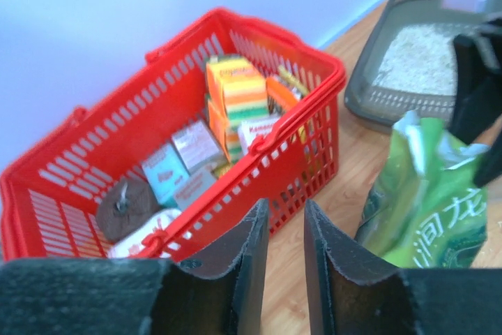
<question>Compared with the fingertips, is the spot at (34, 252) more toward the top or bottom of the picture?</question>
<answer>Bottom</answer>
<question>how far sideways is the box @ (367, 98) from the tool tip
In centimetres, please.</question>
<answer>Right 14.2 centimetres</answer>
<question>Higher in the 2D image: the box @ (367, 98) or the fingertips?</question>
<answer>The box @ (367, 98)</answer>
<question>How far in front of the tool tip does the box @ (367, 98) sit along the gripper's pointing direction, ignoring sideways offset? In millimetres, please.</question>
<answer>Approximately 361 millimetres</answer>
